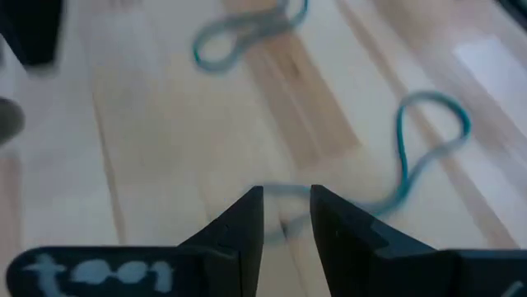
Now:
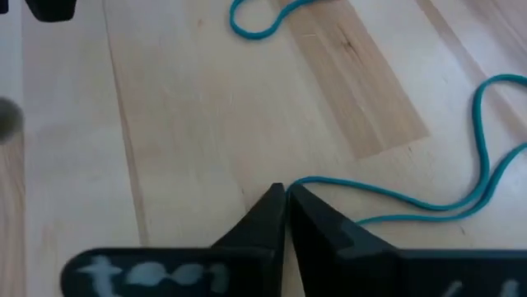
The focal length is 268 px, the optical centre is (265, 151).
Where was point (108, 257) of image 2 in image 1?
on the gripper
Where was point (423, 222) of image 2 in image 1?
hidden
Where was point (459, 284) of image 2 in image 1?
on the gripper
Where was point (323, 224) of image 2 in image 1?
on the gripper
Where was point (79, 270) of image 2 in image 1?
on the gripper
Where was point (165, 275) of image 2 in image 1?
on the gripper
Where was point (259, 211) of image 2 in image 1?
on the gripper
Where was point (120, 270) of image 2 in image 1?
on the gripper
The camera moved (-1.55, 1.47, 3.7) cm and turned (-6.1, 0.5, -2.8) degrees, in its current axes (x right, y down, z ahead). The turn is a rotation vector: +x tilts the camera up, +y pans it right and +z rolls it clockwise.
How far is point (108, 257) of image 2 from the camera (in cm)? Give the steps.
Same point in image 1: it moves with the camera, so can't triangulate
Estimated depth ≈ 3.5 cm
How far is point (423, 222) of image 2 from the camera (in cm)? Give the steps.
Same point in image 1: hidden, so can't triangulate
Estimated depth ≈ 10.6 cm
